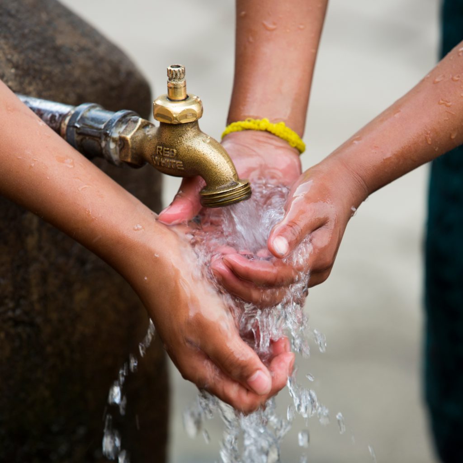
Q1. The yellow beaded bracelet length, in m?
A1. 0.052 m

